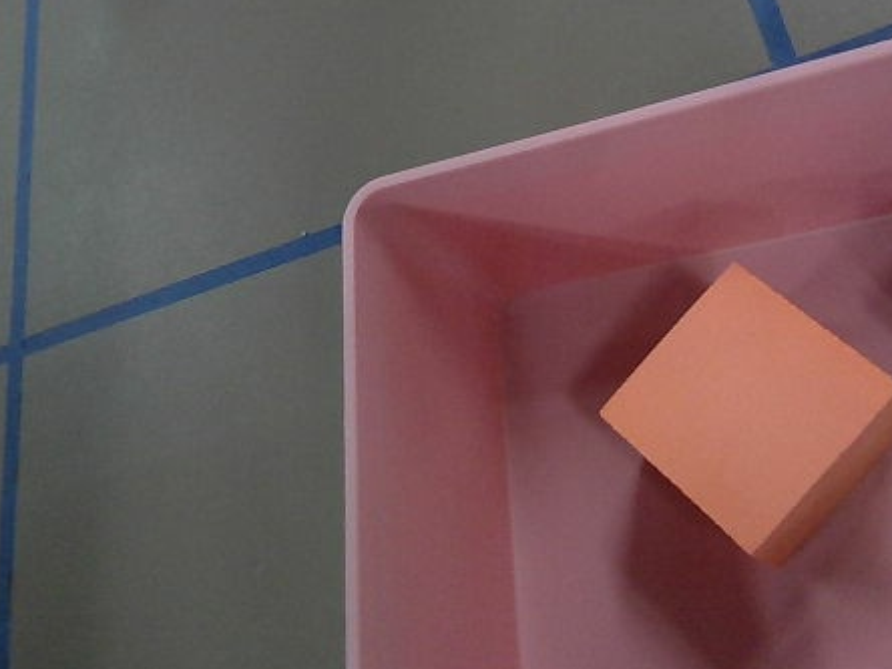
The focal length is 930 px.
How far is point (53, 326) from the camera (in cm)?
47.0
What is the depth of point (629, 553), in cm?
32.8
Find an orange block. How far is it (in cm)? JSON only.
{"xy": [762, 414], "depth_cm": 27.0}
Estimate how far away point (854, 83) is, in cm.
24.8
